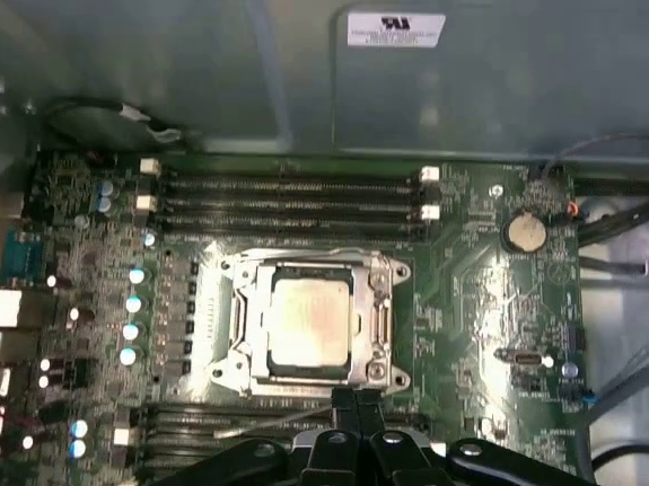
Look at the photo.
the spot at (x=391, y=358) camera distance: 22.8 centimeters
the spot at (x=632, y=105) depth (from camera): 18.4 centimeters
depth of the spot at (x=163, y=275): 24.0 centimeters
the spot at (x=386, y=35)/the spot at (x=7, y=359) farther from lens: the spot at (x=7, y=359)
the spot at (x=136, y=461) depth (from camera): 21.6 centimeters
range to the spot at (x=261, y=424): 22.6 centimeters
